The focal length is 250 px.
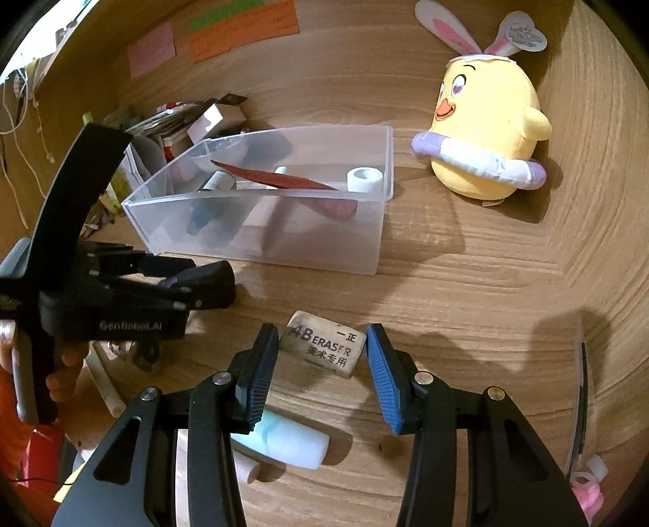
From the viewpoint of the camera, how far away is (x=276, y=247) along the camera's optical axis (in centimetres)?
19.4

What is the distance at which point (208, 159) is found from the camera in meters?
0.309

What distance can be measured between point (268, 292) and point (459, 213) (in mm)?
211

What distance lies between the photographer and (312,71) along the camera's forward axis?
0.938ft

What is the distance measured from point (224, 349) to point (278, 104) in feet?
1.202

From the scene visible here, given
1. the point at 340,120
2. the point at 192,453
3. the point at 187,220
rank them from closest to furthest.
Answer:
the point at 192,453 → the point at 187,220 → the point at 340,120

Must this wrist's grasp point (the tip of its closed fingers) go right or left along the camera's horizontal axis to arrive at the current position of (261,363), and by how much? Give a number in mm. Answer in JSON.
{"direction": "left", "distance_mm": 23}

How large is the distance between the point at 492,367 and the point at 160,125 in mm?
470

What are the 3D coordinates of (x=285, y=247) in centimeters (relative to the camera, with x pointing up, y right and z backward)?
(1.7, -2.7, -19.2)

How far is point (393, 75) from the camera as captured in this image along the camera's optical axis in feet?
0.866

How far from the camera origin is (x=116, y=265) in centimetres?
14.8

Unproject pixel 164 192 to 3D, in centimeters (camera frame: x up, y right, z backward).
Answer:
(9.1, -18.4, -24.6)

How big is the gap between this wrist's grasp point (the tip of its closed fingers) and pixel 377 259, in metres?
0.078

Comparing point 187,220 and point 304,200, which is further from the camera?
point 187,220

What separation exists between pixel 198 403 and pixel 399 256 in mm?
183

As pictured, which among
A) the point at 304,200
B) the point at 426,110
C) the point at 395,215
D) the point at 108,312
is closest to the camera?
the point at 108,312

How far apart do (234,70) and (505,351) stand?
1.633ft

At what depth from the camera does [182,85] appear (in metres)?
0.323

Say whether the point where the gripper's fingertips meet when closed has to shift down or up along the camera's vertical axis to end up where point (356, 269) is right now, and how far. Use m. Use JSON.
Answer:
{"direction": "up", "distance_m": 0.036}

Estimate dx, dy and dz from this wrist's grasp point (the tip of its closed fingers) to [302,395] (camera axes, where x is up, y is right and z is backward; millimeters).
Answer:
(-38, -11, -6)

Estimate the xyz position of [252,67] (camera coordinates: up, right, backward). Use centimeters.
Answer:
(32.2, -10.7, -29.2)

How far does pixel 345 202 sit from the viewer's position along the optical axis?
145 millimetres

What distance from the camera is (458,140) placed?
0.183 metres

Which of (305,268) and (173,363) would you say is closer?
(173,363)

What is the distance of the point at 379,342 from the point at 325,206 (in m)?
0.088

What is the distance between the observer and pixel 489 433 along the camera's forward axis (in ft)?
0.156
